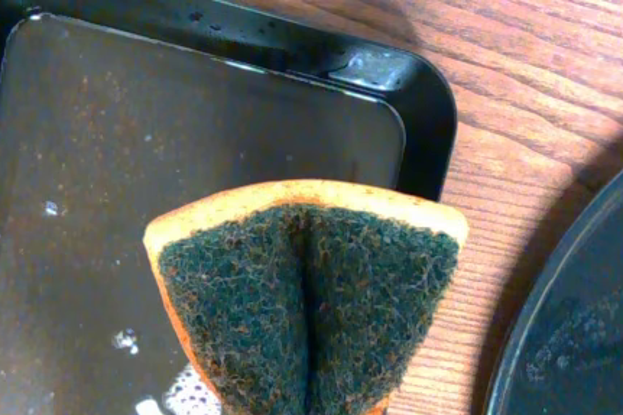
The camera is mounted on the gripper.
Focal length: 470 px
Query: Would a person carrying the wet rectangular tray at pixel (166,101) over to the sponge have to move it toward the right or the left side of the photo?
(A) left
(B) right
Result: B
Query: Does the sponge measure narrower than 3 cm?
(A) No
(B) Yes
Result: A
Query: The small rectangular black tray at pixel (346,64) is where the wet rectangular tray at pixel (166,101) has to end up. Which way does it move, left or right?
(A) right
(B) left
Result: A
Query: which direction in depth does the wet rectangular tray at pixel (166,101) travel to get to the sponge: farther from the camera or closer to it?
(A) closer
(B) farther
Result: A
